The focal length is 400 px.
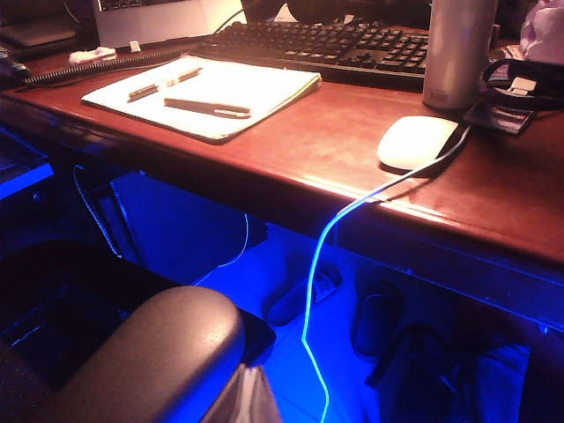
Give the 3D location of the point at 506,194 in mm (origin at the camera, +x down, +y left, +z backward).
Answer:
(-15, -181, -336)

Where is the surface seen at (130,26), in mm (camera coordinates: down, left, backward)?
(-389, 332, -842)

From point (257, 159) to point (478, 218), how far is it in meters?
0.220

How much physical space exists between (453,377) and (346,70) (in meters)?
0.542

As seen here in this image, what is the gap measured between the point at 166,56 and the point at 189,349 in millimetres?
634

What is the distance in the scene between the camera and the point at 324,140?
17.59 inches

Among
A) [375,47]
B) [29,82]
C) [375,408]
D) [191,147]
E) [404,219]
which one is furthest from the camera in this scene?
[375,408]

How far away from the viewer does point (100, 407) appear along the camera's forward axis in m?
0.261

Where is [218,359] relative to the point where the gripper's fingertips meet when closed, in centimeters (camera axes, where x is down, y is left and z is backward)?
(7.3, 4.4, -20.8)

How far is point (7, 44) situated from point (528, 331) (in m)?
1.220

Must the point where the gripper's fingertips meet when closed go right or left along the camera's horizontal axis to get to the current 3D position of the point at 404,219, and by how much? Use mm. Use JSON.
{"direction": "right", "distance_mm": 104}

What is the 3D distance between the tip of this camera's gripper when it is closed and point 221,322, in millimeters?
237

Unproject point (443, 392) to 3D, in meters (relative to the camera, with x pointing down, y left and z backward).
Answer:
(0.316, -0.270, -0.705)

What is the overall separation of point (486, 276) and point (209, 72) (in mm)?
522

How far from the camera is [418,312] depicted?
1205mm

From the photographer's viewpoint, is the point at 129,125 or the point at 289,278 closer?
the point at 129,125

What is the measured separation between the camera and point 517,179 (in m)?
0.352

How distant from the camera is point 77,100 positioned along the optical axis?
0.615 m

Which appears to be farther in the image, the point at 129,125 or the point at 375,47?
the point at 375,47

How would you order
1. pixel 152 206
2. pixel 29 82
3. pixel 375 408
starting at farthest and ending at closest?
pixel 152 206
pixel 375 408
pixel 29 82

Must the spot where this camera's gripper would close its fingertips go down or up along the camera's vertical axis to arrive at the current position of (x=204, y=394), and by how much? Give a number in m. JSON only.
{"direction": "down", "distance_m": 0.094}

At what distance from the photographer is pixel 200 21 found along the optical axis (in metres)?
0.873

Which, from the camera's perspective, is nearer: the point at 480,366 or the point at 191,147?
the point at 191,147

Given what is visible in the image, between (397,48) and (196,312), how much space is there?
0.486m

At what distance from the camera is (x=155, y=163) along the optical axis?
502mm

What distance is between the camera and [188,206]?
1216mm

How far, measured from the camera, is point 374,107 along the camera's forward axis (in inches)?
20.01
